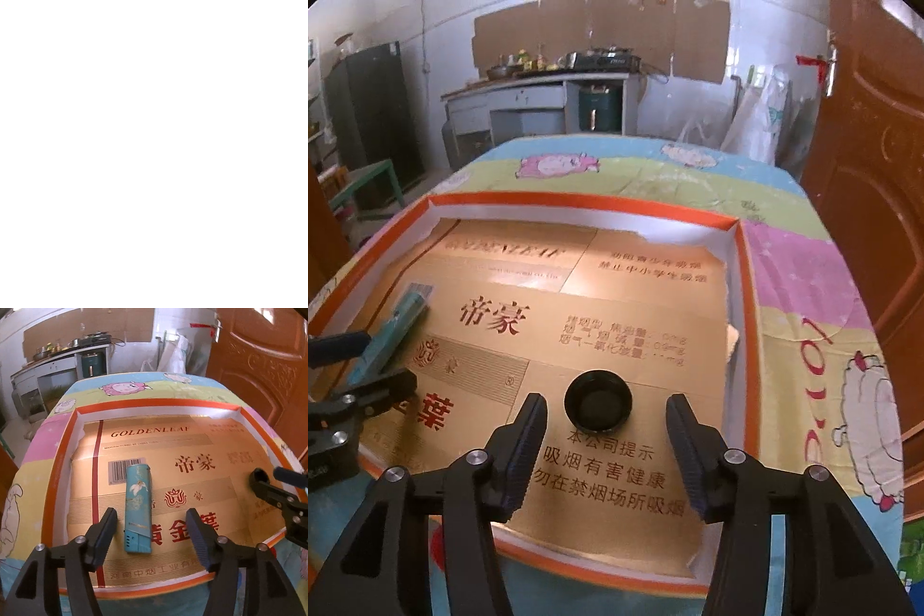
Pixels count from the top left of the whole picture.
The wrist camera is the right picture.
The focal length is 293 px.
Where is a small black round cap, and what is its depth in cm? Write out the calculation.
Pixel: (598, 400)
Edge pixels: (563, 402), (632, 402)
Span in pixels = 632 - 563 = 69 px
Real span ≈ 3.1 cm
Depth = focal length * real span / span in pixels = 293 * 3.1 / 69 = 13.2 cm
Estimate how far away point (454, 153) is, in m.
1.666
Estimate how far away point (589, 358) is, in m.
0.152
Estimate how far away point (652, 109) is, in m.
1.471
